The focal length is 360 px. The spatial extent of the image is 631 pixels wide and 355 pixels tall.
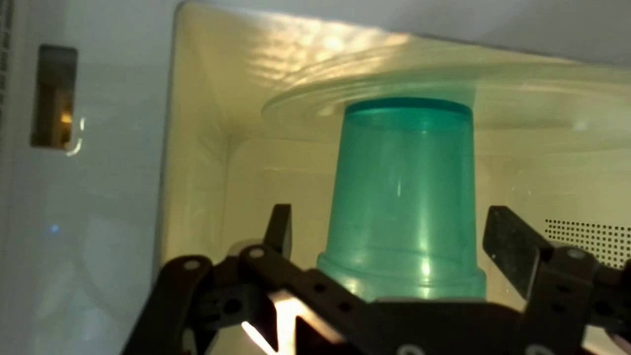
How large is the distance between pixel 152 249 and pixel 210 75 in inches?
3.62

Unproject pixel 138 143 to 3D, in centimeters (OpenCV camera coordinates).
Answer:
(-4.9, -1.0, 9.9)

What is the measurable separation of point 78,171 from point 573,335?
0.123 meters

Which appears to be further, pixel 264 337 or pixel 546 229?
pixel 546 229

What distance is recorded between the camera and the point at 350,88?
16.8 centimetres

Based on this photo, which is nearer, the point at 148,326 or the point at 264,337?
the point at 148,326

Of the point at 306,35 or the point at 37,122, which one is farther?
the point at 306,35

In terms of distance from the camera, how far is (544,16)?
0.121 meters

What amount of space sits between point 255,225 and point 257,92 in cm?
19.1

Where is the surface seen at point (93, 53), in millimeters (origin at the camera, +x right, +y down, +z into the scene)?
(-60, -34, 97)

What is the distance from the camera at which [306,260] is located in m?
0.368

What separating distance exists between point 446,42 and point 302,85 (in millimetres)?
73

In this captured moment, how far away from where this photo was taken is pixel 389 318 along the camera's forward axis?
7.9cm

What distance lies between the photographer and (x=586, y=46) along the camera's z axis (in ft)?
0.408

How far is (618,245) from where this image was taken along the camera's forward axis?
0.282 m

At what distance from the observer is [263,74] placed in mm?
158

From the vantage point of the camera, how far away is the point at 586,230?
30.9cm
